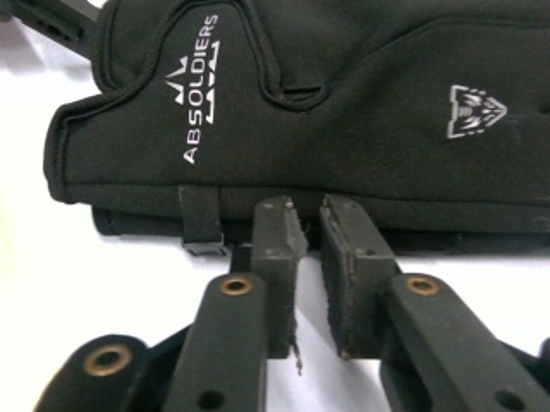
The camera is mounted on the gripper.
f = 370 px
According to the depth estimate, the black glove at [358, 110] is 0.098 m from the camera.
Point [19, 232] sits 0.146 m from the camera.
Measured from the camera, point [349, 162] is 0.100 m away.
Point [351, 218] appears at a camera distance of 0.090 m.
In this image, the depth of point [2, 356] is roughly 0.126 m.
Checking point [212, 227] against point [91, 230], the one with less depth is point [212, 227].
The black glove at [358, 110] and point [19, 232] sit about 0.136 m from each other.
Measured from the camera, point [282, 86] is 0.104 m away.
